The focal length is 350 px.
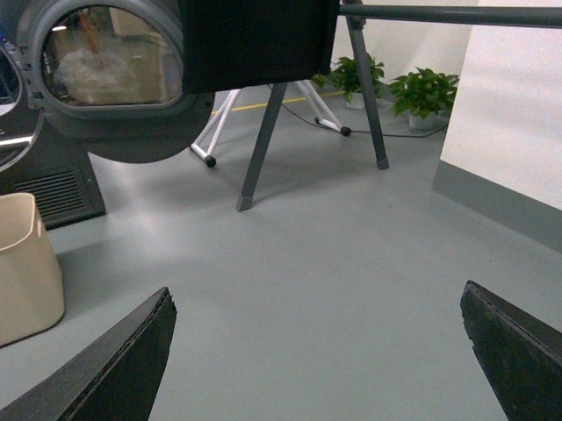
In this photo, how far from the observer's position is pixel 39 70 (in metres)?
0.84

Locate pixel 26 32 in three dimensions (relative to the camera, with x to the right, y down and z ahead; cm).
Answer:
(-59.0, -42.4, 80.4)

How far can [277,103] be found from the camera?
1.07 meters

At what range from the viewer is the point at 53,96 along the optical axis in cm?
87.0

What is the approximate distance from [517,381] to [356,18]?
4.367ft

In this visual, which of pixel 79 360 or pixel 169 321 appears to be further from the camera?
pixel 169 321

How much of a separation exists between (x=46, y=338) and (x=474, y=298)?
3.122 feet

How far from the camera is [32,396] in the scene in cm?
6.1

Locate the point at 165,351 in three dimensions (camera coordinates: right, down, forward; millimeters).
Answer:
(-31, 37, 94)

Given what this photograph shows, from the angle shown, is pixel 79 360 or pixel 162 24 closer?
pixel 79 360

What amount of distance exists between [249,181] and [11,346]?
75.5 centimetres

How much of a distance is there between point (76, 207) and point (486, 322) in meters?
1.25

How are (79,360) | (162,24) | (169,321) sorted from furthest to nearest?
(162,24)
(169,321)
(79,360)

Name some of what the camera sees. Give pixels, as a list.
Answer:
- white wall (509,114)

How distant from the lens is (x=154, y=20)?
0.81 m

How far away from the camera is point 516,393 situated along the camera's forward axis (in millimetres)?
79

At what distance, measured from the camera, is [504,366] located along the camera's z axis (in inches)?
3.23

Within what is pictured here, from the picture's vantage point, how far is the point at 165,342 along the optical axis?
3.67 inches
